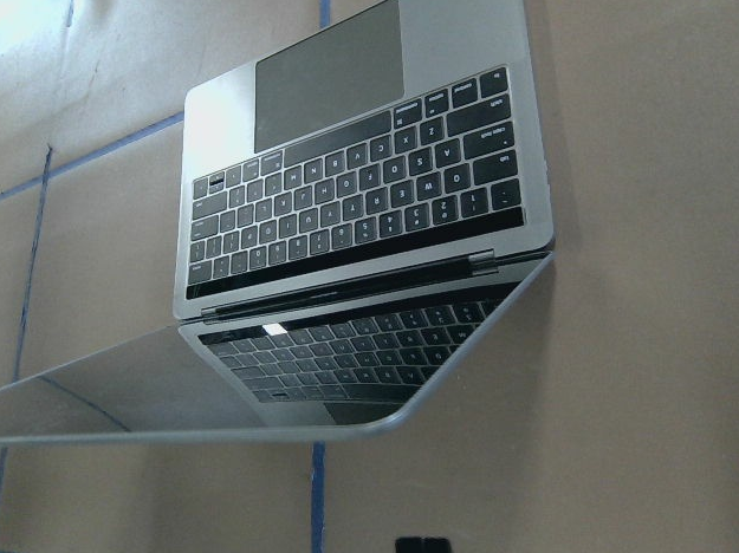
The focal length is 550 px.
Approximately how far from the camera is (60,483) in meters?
0.489

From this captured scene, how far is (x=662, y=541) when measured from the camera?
0.798ft

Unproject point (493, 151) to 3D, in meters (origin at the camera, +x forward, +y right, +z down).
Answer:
(0.323, 0.073, -0.074)

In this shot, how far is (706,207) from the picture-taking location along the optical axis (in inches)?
10.39

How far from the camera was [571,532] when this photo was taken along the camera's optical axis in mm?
264

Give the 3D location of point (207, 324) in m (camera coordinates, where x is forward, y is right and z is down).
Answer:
(0.426, -0.126, 0.037)

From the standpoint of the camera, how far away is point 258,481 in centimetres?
37.3

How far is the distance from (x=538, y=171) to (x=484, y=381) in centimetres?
12.1

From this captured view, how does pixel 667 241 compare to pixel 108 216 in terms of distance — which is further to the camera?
pixel 108 216

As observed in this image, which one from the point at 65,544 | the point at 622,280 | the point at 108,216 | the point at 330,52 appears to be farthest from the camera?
the point at 108,216

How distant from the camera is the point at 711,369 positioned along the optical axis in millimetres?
248

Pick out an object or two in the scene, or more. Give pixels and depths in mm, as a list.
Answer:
- keyboard (361, 196): 369 mm

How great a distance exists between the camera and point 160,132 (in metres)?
0.527

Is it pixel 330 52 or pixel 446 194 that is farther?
pixel 330 52

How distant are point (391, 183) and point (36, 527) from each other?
0.448m

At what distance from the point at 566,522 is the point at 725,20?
0.876 feet

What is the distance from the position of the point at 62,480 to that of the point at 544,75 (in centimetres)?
51.1

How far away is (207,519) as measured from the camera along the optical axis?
389 millimetres
